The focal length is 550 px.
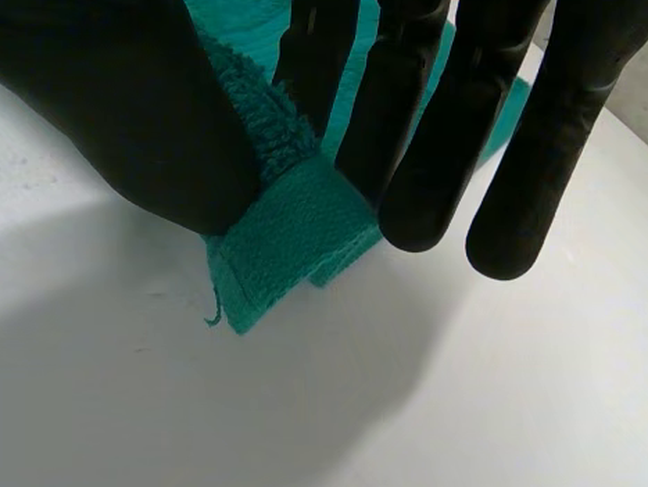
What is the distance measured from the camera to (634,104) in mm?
541

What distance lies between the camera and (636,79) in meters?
0.534

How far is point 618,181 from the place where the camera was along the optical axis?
1.471ft

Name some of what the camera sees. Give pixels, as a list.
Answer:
- towel (289, 233)

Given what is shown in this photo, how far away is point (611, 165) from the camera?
461 mm
